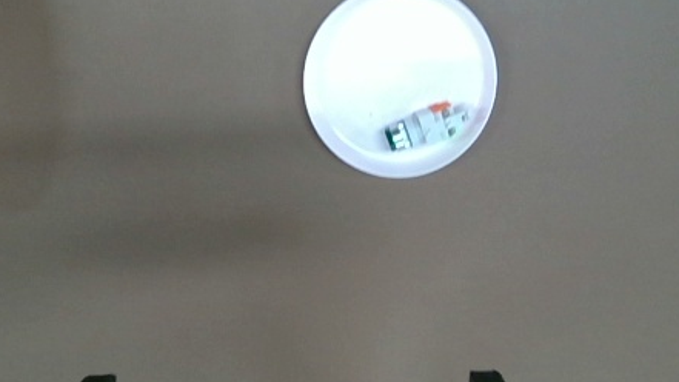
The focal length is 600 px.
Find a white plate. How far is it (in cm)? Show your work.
Pixel: (399, 48)
Endpoints: (331, 149), (469, 11)
Span in pixels = √((469 − 331)² + (149 − 11)²) = 195 px
Actual span ≈ 18.5 cm
Distance from the camera = focal length × actual span / span in pixels = 600 × 18.5 / 195 = 56.9 cm
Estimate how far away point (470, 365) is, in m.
0.655
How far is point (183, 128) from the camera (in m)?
0.601
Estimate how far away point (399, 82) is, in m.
0.581
